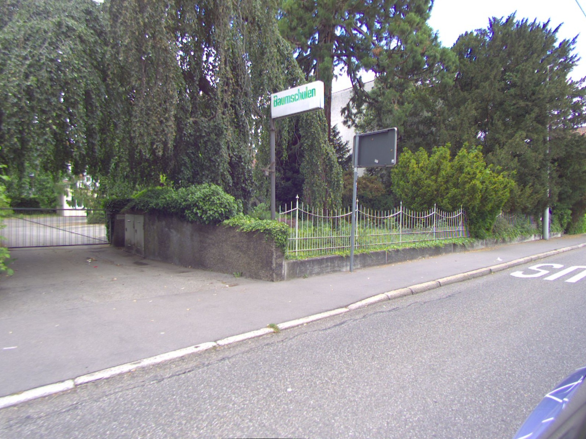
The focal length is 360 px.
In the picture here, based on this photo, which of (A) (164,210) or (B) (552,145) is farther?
(B) (552,145)

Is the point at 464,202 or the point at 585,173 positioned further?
the point at 585,173

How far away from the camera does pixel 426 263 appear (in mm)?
10379

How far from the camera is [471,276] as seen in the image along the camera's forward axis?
9.19 m

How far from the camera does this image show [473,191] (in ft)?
47.2

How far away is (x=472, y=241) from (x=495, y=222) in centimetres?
318

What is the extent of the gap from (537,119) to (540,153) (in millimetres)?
1658

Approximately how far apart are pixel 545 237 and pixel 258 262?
19.9m

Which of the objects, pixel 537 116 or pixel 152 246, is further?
pixel 537 116

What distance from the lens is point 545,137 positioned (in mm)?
21154

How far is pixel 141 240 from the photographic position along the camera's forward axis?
9.97 m

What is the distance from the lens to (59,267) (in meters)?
7.61

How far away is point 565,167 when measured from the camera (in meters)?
25.0

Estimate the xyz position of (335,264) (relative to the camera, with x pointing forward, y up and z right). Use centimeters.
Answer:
(867, -102, 98)

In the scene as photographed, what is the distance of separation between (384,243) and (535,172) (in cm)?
1436

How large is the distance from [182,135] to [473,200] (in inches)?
433

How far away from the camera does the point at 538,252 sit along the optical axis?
14.2m

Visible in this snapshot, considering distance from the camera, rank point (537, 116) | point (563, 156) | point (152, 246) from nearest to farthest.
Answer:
point (152, 246) → point (537, 116) → point (563, 156)

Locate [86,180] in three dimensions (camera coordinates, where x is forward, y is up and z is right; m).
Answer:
(26.57, 2.84, -15.78)

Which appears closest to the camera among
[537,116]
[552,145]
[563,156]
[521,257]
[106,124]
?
[106,124]

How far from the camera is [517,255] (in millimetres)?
12966

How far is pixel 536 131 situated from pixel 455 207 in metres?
7.97

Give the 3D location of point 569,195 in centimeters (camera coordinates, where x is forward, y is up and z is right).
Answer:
(2474, 149, 1761)
